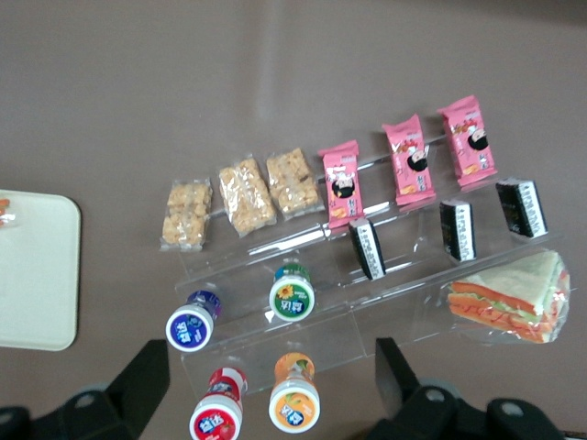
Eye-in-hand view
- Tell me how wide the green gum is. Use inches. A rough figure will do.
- 2 in
